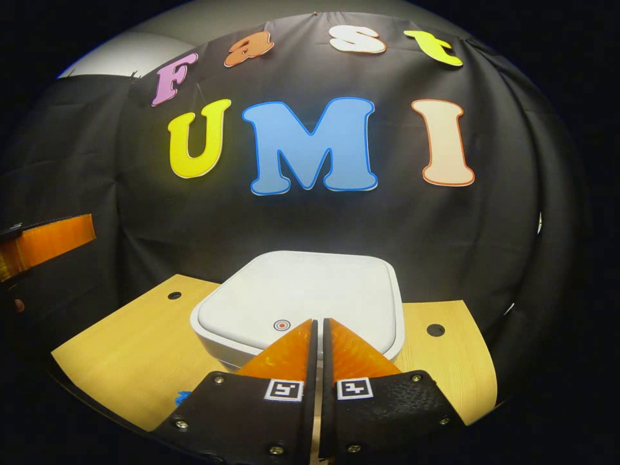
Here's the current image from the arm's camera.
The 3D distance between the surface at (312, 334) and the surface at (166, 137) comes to thirty-eight inches.
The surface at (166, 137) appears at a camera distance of twenty-five inches.
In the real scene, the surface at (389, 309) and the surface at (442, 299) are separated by twenty-eight inches, point to point.
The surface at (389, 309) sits seven inches from the camera.
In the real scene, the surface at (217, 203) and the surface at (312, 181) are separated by fourteen inches, point to point.
